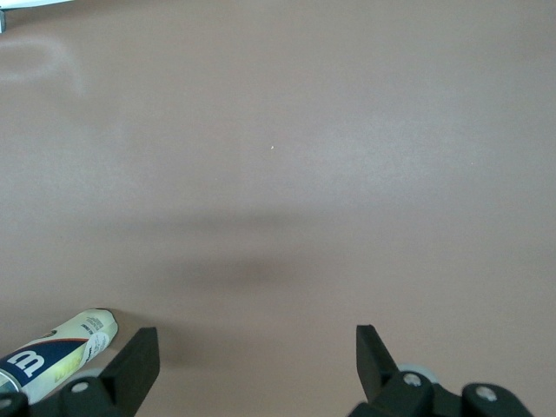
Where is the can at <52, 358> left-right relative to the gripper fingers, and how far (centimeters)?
left by 28.5 cm
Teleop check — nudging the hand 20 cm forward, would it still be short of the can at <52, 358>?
yes
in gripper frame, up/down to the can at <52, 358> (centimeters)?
down by 16.5 cm
